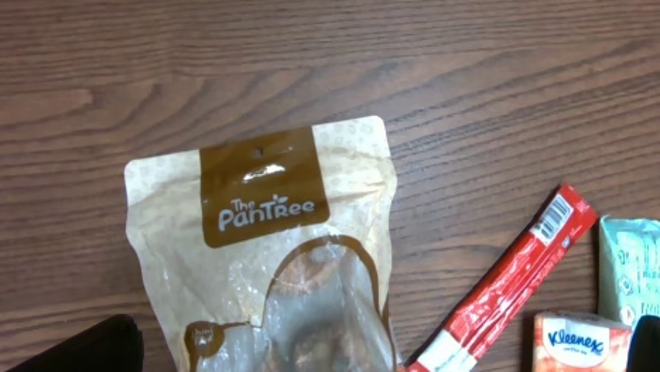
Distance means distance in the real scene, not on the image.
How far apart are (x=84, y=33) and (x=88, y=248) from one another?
129mm

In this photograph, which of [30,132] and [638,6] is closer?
[30,132]

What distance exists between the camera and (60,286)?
281mm

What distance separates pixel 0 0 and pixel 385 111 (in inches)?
9.40

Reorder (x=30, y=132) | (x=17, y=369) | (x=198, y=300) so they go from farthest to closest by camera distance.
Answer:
1. (x=30, y=132)
2. (x=198, y=300)
3. (x=17, y=369)

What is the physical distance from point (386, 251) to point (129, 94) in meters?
0.18

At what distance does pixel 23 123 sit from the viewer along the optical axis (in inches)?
11.30

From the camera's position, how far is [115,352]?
3.53 inches

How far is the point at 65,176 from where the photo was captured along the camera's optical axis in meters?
0.29

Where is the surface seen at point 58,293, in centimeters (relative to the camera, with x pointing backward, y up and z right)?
(-28.1, -6.2, -15.5)

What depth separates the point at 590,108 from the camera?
300 mm

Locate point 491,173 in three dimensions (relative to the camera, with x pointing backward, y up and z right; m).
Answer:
(-0.295, 0.008, 0.107)

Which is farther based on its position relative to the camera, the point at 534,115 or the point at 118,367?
the point at 534,115

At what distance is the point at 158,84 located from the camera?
0.29 meters

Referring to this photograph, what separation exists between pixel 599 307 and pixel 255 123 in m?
0.25

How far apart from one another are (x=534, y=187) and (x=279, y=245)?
0.564ft

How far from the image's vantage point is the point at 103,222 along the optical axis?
28.4 cm

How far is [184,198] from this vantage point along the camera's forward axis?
0.27 meters

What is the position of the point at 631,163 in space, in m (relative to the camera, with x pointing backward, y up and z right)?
(-0.299, 0.016, 0.211)

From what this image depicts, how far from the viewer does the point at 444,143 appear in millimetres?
295

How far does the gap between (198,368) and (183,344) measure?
0.02m

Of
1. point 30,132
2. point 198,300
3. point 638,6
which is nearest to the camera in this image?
point 198,300

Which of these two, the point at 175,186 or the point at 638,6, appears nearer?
the point at 175,186
